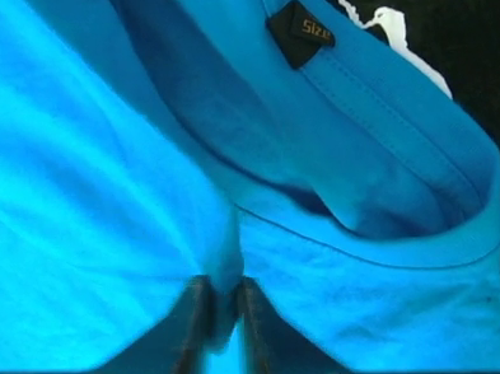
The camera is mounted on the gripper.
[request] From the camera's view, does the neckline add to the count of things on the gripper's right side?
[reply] yes
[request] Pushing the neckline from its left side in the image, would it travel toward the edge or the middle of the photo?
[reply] the edge
